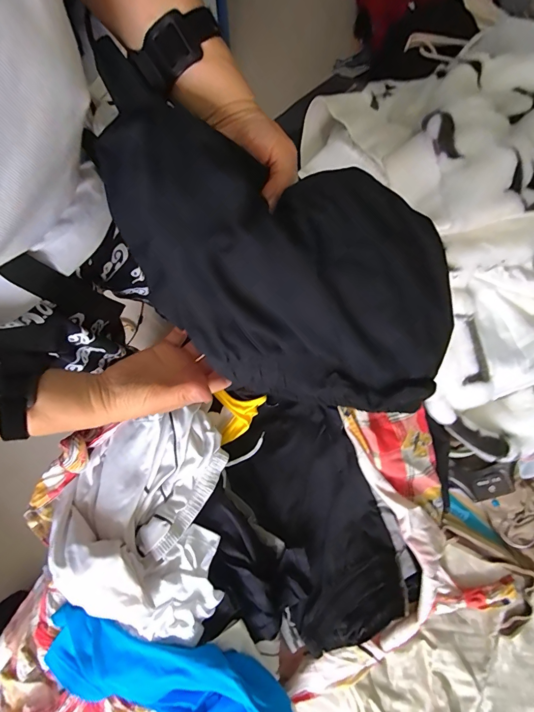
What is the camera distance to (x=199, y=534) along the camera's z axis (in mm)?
551

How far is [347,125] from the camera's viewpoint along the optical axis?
0.61 m

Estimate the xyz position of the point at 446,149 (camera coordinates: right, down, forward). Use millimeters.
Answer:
(236, -272, 476)

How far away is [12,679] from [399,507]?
28.35 inches

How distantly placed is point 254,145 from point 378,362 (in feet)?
0.67

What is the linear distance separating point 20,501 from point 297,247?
159.8 centimetres

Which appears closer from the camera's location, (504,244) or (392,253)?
(392,253)

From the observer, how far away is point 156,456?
0.55 m

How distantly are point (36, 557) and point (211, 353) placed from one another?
144.8 centimetres

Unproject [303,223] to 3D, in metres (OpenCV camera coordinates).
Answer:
(0.025, -0.090, 0.245)

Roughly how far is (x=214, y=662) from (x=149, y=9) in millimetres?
716

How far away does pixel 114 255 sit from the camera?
45.4cm

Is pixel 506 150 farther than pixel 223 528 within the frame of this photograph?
No

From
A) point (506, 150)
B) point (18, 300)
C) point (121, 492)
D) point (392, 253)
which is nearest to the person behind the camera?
point (392, 253)

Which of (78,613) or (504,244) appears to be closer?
(504,244)

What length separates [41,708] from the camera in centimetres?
59.0

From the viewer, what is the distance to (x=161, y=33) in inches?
11.11

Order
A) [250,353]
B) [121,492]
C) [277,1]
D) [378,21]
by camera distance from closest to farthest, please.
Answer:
1. [250,353]
2. [121,492]
3. [378,21]
4. [277,1]

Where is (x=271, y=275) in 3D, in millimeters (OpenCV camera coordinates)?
(3, -55, 248)

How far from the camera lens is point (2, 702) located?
61.1 cm

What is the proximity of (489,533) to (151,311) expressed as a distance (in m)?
1.10

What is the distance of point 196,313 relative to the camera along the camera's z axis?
0.929 feet

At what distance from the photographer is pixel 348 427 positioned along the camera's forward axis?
0.53 metres
